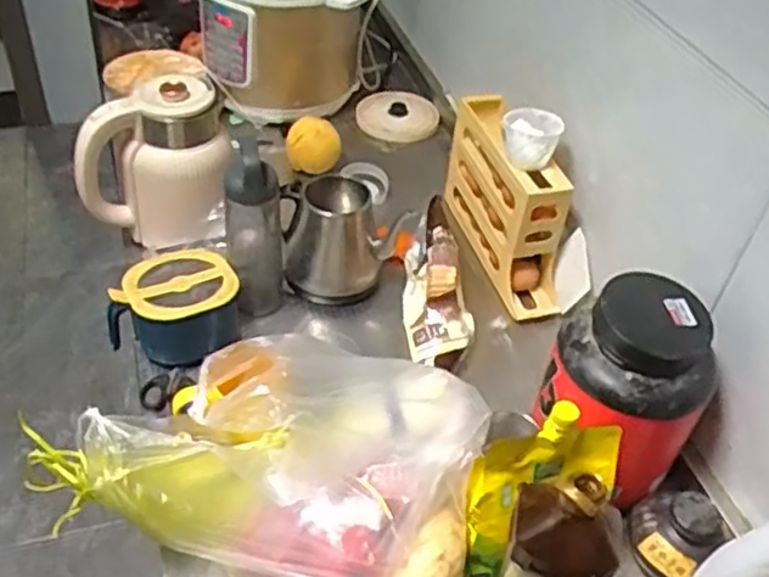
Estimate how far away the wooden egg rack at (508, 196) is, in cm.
112.0
